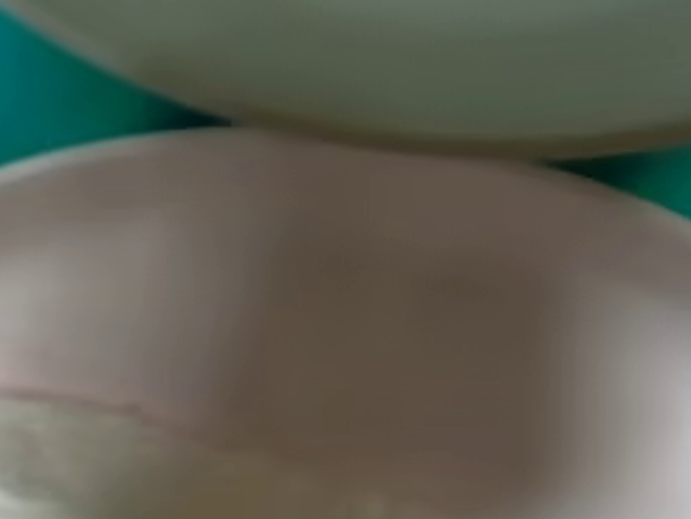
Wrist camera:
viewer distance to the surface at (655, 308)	10.0 centimeters
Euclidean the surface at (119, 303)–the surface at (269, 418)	2.2 centimeters
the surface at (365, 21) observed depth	10.0 centimeters
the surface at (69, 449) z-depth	10.6 centimeters
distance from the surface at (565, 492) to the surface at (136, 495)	5.1 centimeters
